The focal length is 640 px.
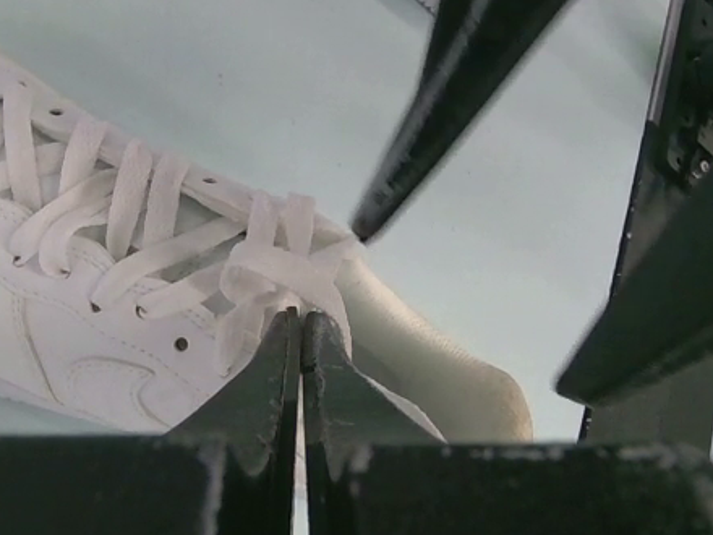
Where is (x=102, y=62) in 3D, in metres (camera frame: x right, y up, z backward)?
(-0.109, 0.089, -0.263)

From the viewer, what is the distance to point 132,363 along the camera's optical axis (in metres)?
0.175

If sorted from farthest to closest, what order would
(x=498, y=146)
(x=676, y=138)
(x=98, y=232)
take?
(x=676, y=138), (x=498, y=146), (x=98, y=232)

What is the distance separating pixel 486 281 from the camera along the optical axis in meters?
0.369

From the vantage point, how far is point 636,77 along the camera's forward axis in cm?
48.3

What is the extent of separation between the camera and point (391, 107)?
34.7 centimetres

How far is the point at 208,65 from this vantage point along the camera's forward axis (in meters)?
0.290

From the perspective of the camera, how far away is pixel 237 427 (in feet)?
0.273

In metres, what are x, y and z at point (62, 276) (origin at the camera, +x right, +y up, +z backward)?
(-0.081, -0.002, -0.168)

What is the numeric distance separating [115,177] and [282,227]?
0.169ft

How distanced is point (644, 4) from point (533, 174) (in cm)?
21.2

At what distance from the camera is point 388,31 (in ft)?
1.163

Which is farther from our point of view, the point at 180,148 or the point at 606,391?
the point at 180,148

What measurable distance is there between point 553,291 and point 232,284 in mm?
290

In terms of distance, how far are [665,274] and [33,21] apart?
0.252 meters

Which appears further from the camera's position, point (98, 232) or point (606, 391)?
point (98, 232)

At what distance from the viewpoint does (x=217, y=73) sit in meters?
0.292

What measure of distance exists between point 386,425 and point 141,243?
114mm

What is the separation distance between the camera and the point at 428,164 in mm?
106

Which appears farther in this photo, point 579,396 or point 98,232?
point 98,232

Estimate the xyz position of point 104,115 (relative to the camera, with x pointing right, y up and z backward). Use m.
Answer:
(-0.107, 0.065, -0.260)

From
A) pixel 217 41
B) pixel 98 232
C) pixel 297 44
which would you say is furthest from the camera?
pixel 297 44

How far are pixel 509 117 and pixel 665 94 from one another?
0.173m
